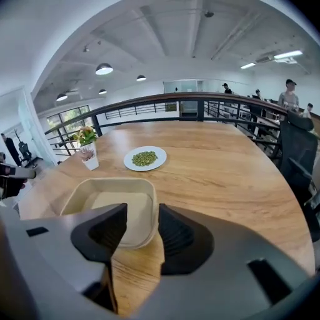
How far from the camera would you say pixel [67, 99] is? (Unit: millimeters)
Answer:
2898 mm
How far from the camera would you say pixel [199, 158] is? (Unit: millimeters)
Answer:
327 mm
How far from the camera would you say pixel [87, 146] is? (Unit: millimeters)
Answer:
340 mm
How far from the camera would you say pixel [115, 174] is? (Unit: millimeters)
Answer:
280 mm
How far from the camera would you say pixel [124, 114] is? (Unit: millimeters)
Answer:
6131 mm
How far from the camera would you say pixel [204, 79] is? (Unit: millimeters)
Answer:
4390 mm
